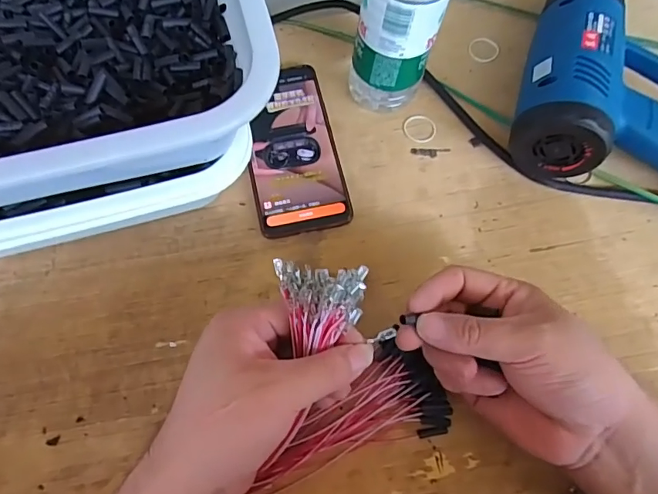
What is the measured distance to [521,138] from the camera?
1.278ft

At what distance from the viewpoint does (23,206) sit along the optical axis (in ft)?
1.008

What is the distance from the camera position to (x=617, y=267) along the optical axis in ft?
1.297

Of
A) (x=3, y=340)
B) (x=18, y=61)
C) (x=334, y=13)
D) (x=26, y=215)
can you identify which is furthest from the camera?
(x=334, y=13)

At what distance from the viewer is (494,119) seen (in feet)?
1.430

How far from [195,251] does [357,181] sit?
0.491 ft

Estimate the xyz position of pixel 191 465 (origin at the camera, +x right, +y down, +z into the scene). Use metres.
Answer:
(-0.068, 0.108, 0.231)

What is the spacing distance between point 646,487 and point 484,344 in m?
0.113

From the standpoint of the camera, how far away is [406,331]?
0.970 feet

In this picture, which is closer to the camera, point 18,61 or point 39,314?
point 18,61

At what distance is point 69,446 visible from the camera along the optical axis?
1.067 ft

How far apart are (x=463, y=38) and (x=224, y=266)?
0.323 m

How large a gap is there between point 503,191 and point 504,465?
8.50 inches

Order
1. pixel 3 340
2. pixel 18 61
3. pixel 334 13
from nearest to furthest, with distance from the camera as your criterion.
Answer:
pixel 18 61 → pixel 3 340 → pixel 334 13

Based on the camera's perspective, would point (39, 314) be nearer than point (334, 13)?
Yes

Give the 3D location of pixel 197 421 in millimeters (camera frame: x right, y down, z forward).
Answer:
(-67, 88, 236)

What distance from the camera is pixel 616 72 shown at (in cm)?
38.3

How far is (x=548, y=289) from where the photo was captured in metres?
0.391

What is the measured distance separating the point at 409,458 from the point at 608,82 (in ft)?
1.022

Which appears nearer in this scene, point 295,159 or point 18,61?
point 18,61

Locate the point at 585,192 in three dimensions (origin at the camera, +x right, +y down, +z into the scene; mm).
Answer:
(216, -46, 420)

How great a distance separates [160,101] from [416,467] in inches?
11.79

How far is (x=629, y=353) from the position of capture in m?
0.377
